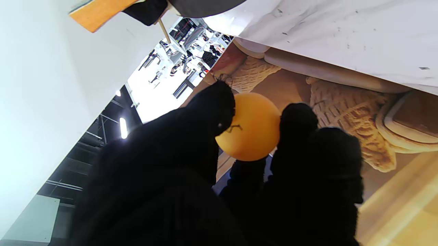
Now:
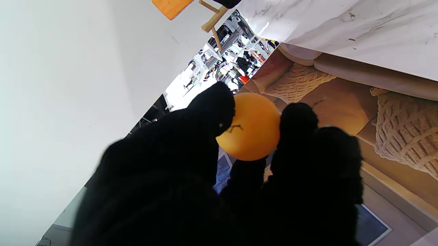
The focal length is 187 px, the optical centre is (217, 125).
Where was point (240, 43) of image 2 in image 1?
[205, 37]
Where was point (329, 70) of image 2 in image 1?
[276, 62]
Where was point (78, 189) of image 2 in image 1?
[32, 197]
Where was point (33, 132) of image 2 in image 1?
out of view
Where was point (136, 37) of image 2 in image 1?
[85, 28]
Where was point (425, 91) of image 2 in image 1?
[344, 78]
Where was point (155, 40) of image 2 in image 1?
[107, 32]
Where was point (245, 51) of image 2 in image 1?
[211, 45]
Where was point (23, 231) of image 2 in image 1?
out of view
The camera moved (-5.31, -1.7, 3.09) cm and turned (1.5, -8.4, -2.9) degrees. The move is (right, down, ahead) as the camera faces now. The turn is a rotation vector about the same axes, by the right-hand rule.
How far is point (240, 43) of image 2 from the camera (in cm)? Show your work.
Same point in image 1: (205, 37)
Lens distortion: small
Without the rotation = (205, 37) rotated by (-1.5, 8.4, 2.9) degrees = (237, 43)
Parallax in x = 237 - 240 = -3 px, too small to triangulate
Depth ~ 354.2 cm
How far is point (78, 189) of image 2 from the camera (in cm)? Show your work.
Same point in image 1: (32, 197)
Lens distortion: small
Without the rotation = (32, 197) rotated by (-1.5, 8.4, 2.9) degrees = (75, 186)
Parallax in x = 75 - 78 = -3 px, too small to triangulate
Depth ~ 120.1 cm
